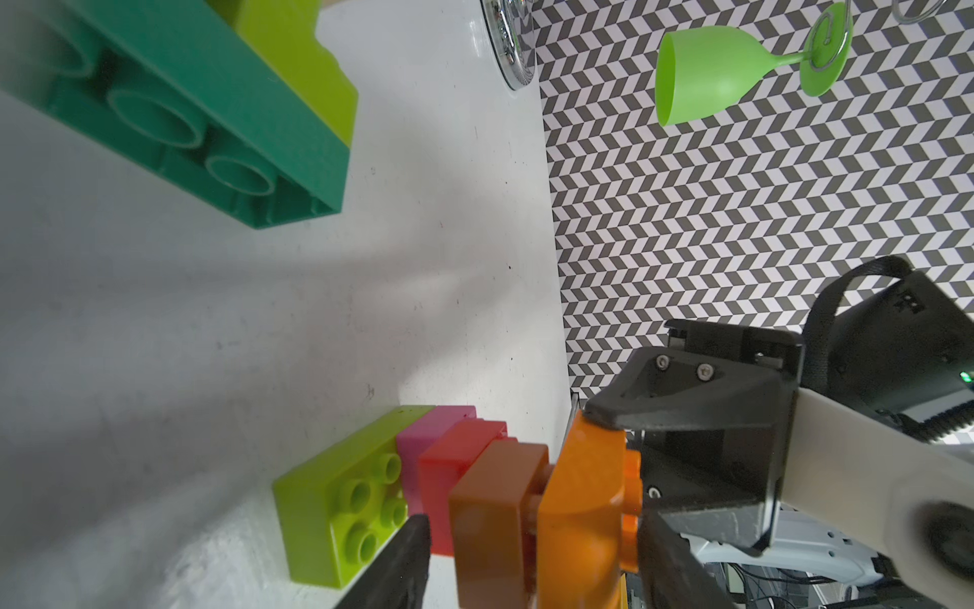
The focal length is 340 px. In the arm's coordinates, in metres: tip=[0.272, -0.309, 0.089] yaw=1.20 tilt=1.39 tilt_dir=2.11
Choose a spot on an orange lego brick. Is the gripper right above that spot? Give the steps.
Orange lego brick: at (590, 508)
Where the gripper would land: (370, 516)
Error right in the picture ≈ -0.012 m (as if seen from straight overhead; perspective puts the point's pixel right of the landing spot)
Error up in the picture ≈ 0.004 m
Picture right, in the arm's axes = (cos(yaw), sin(yaw)) = (cos(1.20), sin(1.20)) = (0.362, 0.932)
Picture up, in the arm's axes = (-sin(yaw), cos(yaw)) = (-0.932, 0.362)
Move = error right * picture right + error up * picture up = -0.012 * (0.362, 0.932) + 0.004 * (-0.932, 0.362) = (-0.008, -0.010) m
Goal = tip + move = (0.272, -0.309) + (-0.008, -0.010) = (0.264, -0.319) m
Length of the move = sqrt((-0.008)^2 + (-0.010)^2) = 0.013 m
Lined up (within 0.02 m)? 0.013 < 0.02, so yes
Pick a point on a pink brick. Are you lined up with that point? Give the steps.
Pink brick: at (424, 432)
Where the gripper would land: (370, 516)
Error right in the picture ≈ 0.013 m
Error up in the picture ≈ 0.025 m
Picture right, in the arm's axes = (cos(yaw), sin(yaw)) = (cos(1.20), sin(1.20)) = (0.362, 0.932)
Picture up, in the arm's axes = (-sin(yaw), cos(yaw)) = (-0.932, 0.362)
Move = error right * picture right + error up * picture up = 0.013 * (0.362, 0.932) + 0.025 * (-0.932, 0.362) = (-0.019, 0.021) m
Goal = tip + move = (0.272, -0.309) + (-0.019, 0.021) = (0.253, -0.288) m
Length of the move = sqrt((-0.019)^2 + 0.021^2) = 0.028 m
Lined up (within 0.02 m)? 0.028 >= 0.02, so no
